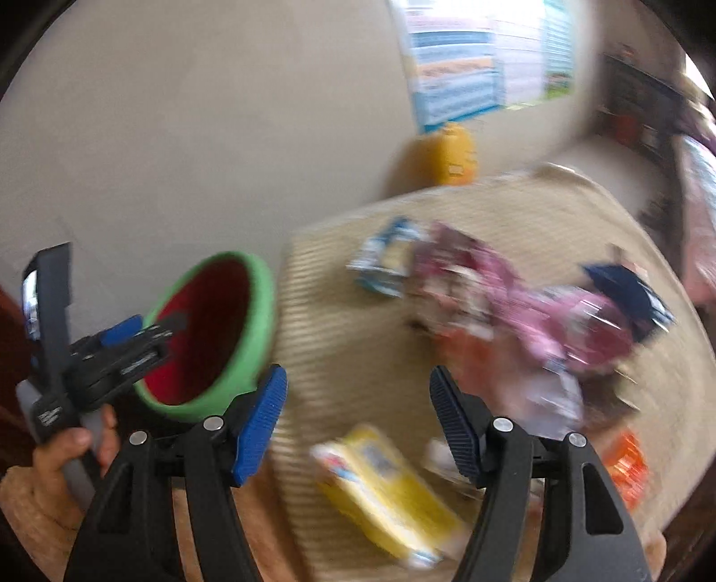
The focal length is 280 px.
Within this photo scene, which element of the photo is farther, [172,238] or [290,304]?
[172,238]

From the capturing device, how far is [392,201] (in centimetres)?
38.1

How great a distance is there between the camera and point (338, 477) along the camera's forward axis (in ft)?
0.505

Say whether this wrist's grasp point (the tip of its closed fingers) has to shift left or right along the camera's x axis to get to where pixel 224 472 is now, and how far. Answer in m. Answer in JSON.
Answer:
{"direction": "left", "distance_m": 0.038}

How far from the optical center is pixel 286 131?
0.443 m

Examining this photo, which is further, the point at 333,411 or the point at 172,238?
the point at 172,238

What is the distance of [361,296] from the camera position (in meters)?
0.300

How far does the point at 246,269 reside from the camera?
332mm

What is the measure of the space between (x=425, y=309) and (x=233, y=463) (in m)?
0.176

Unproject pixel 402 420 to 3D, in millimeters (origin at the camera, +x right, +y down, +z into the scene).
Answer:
(37, 101, 217)

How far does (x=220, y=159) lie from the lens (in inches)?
16.08

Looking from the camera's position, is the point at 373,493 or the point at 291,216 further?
the point at 291,216

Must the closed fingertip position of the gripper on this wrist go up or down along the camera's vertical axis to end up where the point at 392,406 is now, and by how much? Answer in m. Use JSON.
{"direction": "down", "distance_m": 0.055}

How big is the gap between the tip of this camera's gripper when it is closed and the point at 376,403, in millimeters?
115

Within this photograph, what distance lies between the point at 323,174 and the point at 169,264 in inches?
15.15

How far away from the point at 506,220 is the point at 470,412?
0.314 meters

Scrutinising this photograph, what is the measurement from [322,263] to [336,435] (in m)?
0.204

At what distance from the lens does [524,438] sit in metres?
0.065

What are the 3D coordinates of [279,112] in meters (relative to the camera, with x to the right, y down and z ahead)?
(-0.146, -0.352, 0.408)

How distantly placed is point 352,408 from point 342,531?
11.3 centimetres

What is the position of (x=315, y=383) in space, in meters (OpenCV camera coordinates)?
(-0.041, 0.078, 0.253)

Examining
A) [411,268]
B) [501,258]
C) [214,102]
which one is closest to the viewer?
[501,258]

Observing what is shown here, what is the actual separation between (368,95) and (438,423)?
606mm

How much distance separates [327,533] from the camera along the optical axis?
160 mm

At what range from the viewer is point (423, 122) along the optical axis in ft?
1.914

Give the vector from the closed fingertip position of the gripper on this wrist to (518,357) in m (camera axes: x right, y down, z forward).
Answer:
(0.104, 0.000, 0.027)

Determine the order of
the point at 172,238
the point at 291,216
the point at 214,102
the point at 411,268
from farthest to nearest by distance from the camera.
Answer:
the point at 291,216
the point at 172,238
the point at 214,102
the point at 411,268
